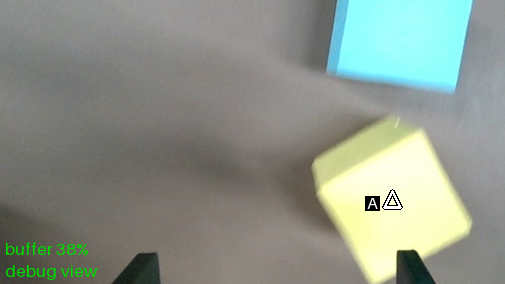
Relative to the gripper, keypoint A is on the right.
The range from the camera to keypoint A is 20 cm.
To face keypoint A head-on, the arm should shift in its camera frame up.
